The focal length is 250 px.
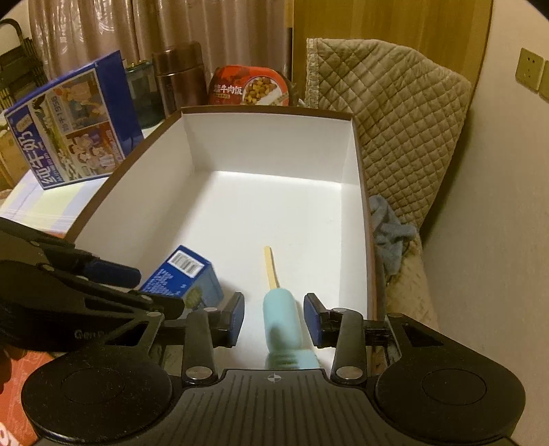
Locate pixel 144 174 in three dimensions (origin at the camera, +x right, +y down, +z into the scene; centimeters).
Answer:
(-15.3, -7.4, 27.2)

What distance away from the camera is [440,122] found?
0.479 metres

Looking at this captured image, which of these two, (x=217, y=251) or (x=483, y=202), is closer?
(x=217, y=251)

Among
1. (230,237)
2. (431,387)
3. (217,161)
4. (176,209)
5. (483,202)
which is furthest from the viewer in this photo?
(483,202)

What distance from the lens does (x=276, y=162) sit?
37.0 centimetres

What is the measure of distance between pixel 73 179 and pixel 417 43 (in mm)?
822

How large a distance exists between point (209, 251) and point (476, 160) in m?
0.686

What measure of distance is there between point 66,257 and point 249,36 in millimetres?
1377

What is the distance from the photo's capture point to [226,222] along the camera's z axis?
332 mm

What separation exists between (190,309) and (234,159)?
0.814 ft

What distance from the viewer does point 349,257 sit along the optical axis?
23.6 cm

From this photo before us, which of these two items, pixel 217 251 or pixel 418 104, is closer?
pixel 217 251

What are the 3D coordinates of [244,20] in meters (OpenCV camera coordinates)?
(-0.147, -1.082, 0.938)

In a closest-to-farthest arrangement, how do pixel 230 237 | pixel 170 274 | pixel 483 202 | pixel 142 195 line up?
pixel 170 274 < pixel 142 195 < pixel 230 237 < pixel 483 202

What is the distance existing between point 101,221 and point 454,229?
2.687 ft

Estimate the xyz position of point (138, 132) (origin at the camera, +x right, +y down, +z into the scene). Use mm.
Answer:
(-270, -210, 432)

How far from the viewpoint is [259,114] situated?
1.028ft

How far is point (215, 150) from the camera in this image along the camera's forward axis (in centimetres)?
37.0

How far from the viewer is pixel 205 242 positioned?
0.311 meters

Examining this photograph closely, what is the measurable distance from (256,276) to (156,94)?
0.515m

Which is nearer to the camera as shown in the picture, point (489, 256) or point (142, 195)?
point (142, 195)

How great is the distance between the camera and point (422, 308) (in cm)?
56.8

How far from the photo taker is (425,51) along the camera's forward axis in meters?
0.409
